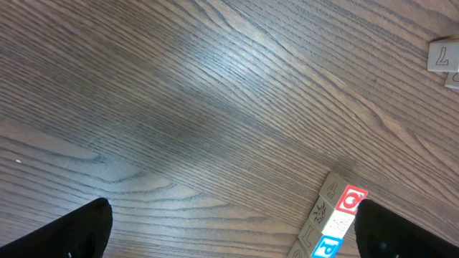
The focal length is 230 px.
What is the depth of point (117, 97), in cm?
19.2
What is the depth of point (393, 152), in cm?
27.3
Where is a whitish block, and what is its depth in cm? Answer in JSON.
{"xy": [443, 49], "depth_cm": 22.9}
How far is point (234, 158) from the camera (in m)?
0.23
